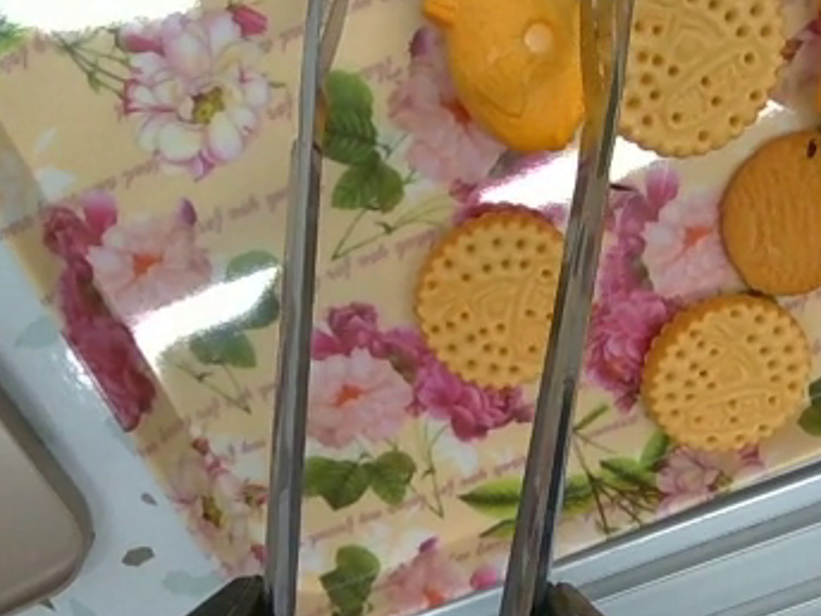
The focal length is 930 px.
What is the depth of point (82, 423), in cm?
27.1
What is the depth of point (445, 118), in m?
0.237
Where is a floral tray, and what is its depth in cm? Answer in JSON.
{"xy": [368, 402], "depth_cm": 27.1}
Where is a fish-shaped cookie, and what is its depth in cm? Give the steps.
Position in the image: (504, 34)
Edges: (426, 17), (578, 8)
Size in the image = sqrt((578 - 426)^2 + (17 - 8)^2) = 152 px
True size ≈ 3.6 cm
Depth = focal length * true size / size in the image = 930 * 3.6 / 152 = 22.0 cm
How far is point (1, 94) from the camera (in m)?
0.229
